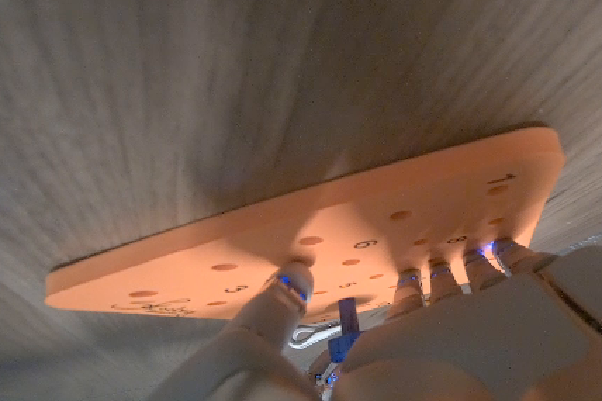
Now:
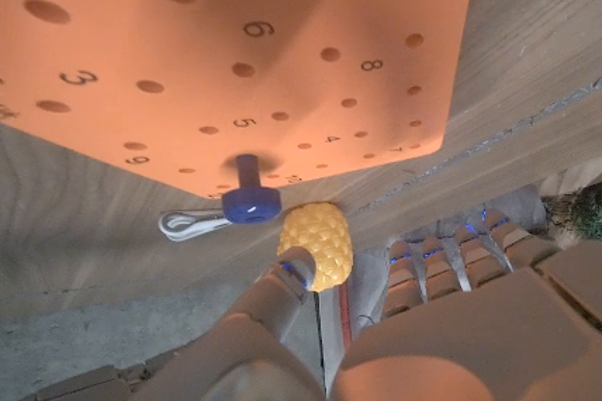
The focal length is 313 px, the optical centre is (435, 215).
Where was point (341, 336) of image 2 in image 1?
out of view
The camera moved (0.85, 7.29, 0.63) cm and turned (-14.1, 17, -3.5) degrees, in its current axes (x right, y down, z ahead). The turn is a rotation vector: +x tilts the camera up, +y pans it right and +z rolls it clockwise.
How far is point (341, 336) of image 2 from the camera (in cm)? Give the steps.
In image 1: out of view, so can't triangulate
Estimated depth ≈ 90.7 cm
